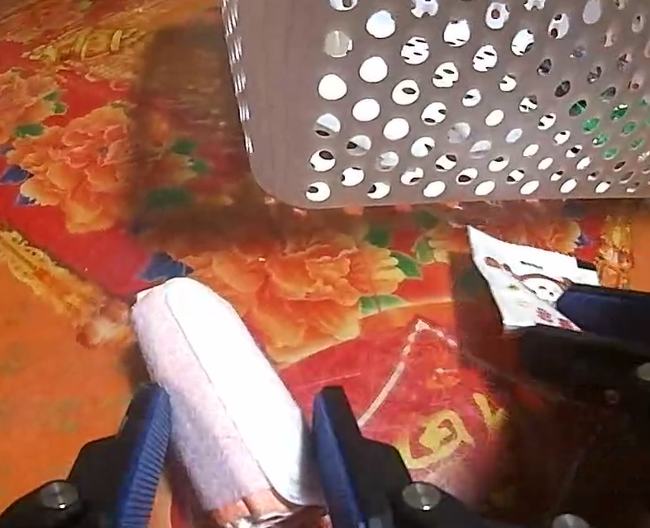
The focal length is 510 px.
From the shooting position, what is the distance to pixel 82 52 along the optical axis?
293 millimetres

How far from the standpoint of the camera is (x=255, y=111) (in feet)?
0.553

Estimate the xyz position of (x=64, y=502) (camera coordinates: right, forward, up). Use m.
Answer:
(-0.042, 0.070, -0.040)

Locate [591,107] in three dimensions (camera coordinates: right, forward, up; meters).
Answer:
(0.102, 0.166, 0.057)

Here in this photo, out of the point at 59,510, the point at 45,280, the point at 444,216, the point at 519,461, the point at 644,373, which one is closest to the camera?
the point at 59,510

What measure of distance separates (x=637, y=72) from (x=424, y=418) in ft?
0.481

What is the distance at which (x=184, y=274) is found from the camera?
0.182m

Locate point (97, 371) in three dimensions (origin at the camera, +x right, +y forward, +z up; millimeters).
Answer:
(-73, 151, -35)

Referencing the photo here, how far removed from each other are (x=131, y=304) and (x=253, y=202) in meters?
0.069

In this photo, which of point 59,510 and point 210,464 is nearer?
point 59,510

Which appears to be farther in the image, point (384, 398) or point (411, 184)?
point (411, 184)

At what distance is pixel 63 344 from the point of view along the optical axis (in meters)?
0.155

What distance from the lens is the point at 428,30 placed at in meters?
0.135

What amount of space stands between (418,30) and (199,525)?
15.2 centimetres

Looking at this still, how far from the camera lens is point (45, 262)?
0.177m

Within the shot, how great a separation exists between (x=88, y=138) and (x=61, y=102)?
4.7 cm

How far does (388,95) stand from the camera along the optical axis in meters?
0.153

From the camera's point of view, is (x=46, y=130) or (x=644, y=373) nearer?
(x=644, y=373)

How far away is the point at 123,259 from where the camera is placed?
183 millimetres

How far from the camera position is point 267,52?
0.466ft

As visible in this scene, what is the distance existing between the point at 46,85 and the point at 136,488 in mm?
270

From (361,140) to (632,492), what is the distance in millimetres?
157

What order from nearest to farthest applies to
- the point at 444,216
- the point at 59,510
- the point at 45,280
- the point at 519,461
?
the point at 59,510, the point at 519,461, the point at 45,280, the point at 444,216
